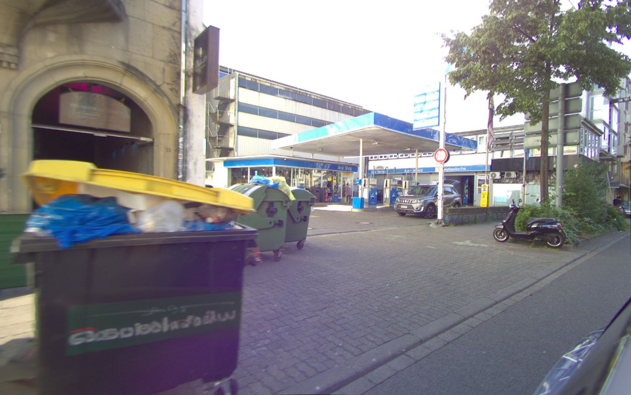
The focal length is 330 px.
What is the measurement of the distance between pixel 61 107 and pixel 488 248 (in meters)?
9.98

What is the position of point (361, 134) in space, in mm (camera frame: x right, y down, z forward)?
(2709, -3113, 17807)

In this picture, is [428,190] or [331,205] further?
[331,205]

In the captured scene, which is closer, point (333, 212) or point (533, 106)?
point (533, 106)

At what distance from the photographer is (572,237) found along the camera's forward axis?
376 inches

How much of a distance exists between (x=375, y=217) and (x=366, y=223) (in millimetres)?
2495

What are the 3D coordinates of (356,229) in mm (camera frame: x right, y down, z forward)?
(1482, 1125, 10782)

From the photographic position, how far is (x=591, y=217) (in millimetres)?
10991

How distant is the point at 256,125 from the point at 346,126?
1584 centimetres

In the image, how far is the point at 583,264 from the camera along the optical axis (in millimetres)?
7187

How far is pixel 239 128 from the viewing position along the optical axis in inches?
1160

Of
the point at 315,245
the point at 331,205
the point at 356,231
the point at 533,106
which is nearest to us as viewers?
the point at 315,245

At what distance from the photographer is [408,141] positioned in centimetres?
1992

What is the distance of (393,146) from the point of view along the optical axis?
74.6 ft

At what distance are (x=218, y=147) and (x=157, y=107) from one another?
23.6 meters

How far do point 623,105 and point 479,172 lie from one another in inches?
988

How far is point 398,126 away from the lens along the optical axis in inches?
630

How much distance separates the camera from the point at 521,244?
30.4 ft

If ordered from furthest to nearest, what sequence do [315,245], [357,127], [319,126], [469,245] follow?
[319,126]
[357,127]
[469,245]
[315,245]

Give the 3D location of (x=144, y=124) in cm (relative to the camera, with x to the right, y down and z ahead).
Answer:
(-403, -160, 787)

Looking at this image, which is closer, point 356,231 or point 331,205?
point 356,231

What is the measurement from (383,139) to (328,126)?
12.7 feet

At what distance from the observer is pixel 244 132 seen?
29.7 m
